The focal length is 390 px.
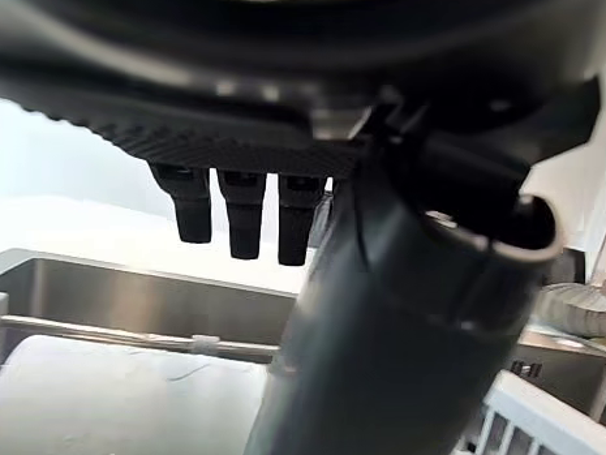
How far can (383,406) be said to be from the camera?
0.06 metres

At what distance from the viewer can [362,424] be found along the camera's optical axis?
2.35 inches

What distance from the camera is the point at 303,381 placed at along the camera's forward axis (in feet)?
0.21

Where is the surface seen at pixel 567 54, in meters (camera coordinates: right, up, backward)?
(0.031, 0.020, -0.049)

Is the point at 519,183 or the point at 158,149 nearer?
the point at 519,183

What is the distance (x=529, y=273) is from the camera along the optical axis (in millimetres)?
50

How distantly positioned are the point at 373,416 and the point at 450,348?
17mm

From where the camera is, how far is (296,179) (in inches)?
4.65

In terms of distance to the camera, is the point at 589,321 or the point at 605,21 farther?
the point at 589,321

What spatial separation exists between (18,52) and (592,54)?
0.229 ft

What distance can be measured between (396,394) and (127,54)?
0.06 m

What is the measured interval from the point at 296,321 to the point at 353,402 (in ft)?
0.06

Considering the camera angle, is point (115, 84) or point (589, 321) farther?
point (589, 321)

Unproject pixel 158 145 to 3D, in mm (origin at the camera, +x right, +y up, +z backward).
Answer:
(-27, 15, -77)

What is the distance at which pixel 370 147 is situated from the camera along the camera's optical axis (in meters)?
0.06

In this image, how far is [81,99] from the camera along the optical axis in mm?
58

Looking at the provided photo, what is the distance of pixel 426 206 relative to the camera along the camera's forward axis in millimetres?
61
